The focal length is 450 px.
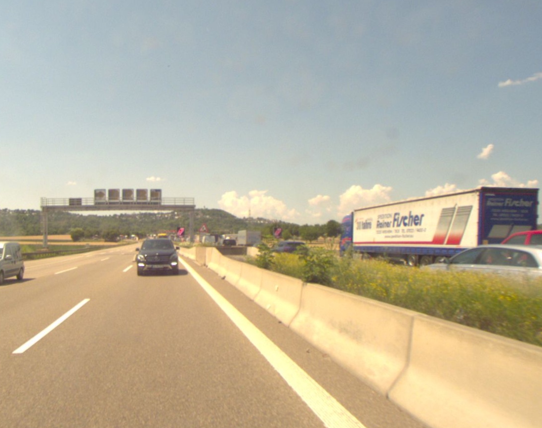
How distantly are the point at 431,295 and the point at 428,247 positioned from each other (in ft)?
71.5

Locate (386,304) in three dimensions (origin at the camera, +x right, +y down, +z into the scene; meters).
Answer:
(1.47, 1.26, 6.71)

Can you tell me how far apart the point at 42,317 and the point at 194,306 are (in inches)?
144

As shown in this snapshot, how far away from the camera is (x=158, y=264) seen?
63.9 ft

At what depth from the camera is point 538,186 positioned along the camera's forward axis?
22500 mm

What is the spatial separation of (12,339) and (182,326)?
10.4 ft

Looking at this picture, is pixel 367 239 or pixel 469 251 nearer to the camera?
pixel 469 251

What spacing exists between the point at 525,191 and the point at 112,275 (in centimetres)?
1864

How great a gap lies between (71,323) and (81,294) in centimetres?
522

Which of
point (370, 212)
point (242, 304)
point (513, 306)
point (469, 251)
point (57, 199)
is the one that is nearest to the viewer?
point (513, 306)

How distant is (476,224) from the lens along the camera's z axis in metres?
23.5

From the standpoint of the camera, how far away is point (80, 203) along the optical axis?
57.6 metres

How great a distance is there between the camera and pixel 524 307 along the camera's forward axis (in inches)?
218

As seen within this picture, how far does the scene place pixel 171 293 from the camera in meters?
13.6

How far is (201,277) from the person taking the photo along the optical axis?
19043 millimetres

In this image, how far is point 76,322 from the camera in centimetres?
868

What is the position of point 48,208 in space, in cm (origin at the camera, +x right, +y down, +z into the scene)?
(-3010, -97, 5552)

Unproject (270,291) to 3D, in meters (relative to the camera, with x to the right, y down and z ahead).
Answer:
(-0.14, 1.74, 10.21)

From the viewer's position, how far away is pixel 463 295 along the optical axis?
570 cm

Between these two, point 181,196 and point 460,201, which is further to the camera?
point 181,196

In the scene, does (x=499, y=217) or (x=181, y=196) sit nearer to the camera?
(x=499, y=217)

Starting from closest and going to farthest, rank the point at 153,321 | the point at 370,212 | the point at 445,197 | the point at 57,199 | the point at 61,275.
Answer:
1. the point at 153,321
2. the point at 61,275
3. the point at 445,197
4. the point at 370,212
5. the point at 57,199

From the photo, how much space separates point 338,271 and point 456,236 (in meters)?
17.0
